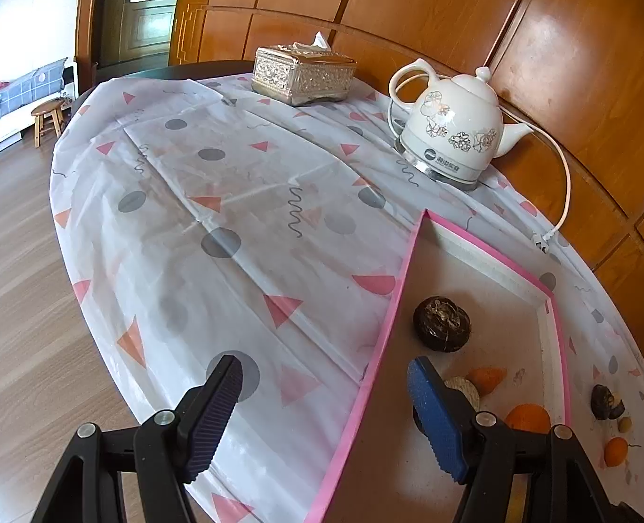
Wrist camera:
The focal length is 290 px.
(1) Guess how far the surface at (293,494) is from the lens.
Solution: Roughly 11.2 cm.
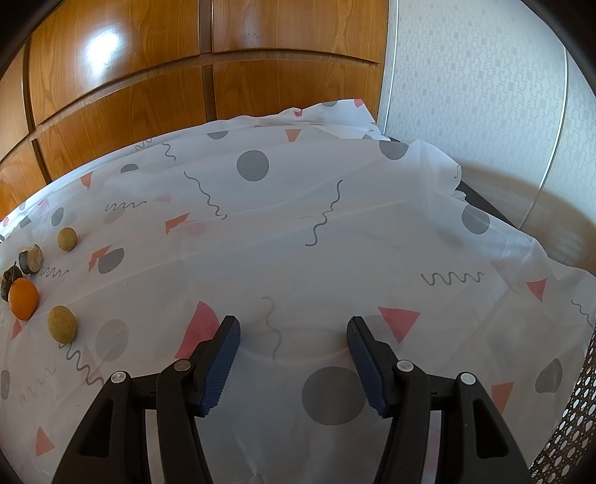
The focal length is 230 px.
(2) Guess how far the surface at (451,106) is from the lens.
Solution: Roughly 27.6 cm.
